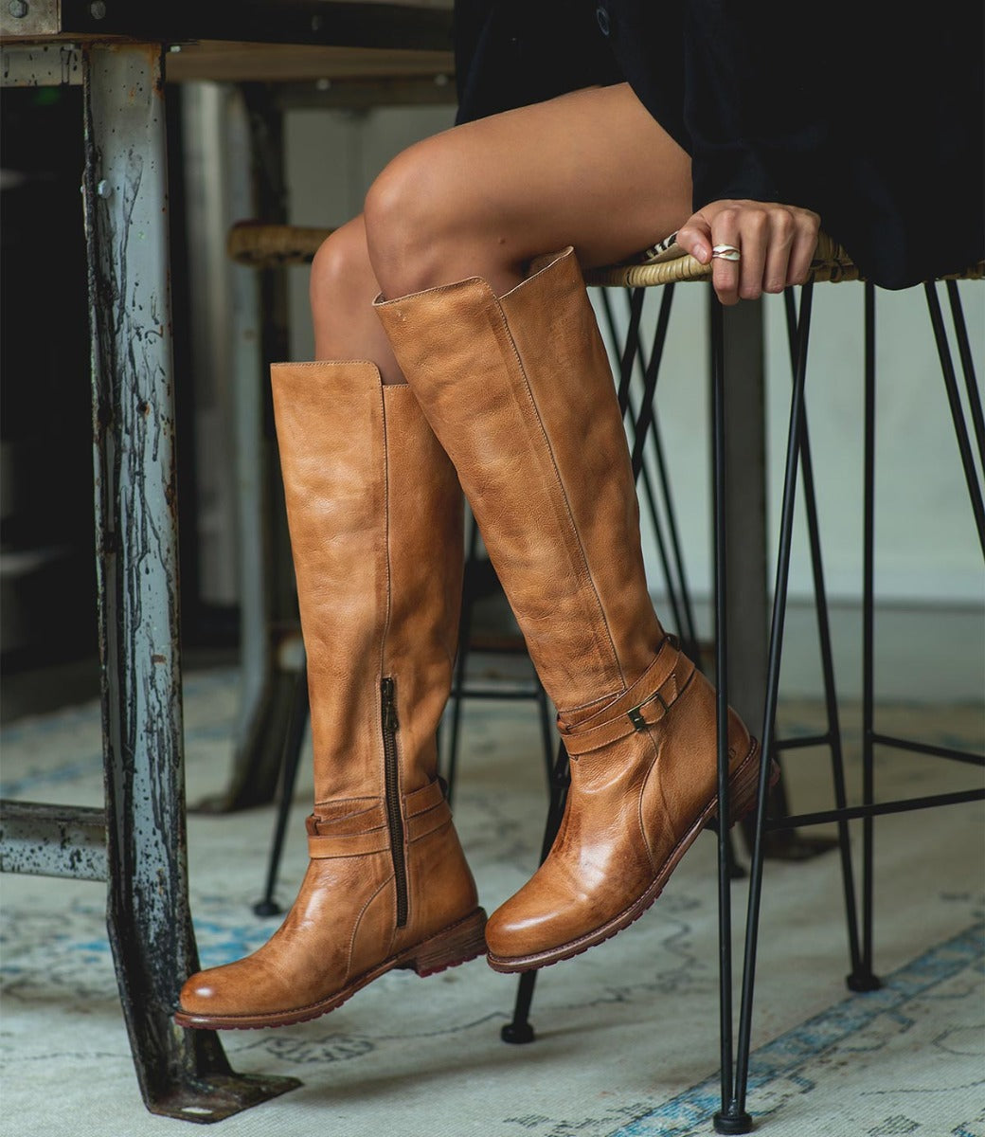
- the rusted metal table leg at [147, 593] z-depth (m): 1.79
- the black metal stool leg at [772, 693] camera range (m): 1.71
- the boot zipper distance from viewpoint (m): 1.78
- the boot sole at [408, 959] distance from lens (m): 1.80
